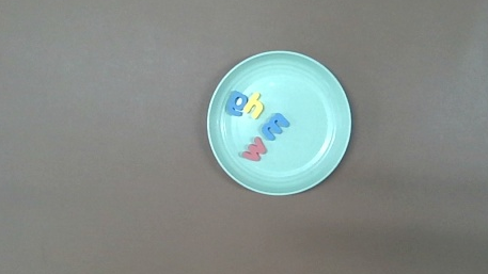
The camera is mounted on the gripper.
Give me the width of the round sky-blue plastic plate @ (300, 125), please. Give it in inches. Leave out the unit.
7.8
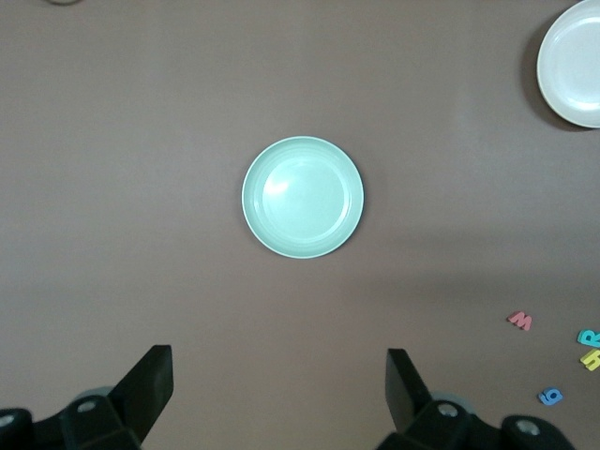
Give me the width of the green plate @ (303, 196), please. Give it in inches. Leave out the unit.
7.8
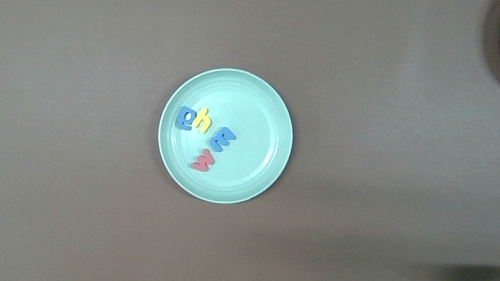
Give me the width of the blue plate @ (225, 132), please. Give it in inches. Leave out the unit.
7.8
